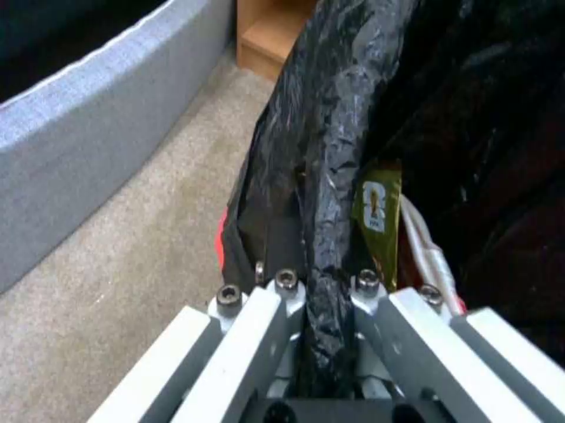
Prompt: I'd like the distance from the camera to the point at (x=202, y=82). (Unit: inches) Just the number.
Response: 26.0

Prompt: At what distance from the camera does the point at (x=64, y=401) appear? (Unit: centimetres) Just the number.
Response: 37.3

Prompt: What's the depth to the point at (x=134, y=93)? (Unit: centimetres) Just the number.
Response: 46.7

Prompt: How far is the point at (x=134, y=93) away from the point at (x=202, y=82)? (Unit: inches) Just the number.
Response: 8.5

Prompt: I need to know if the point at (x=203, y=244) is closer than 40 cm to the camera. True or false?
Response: False

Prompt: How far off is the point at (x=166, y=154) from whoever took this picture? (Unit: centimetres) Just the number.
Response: 59.2

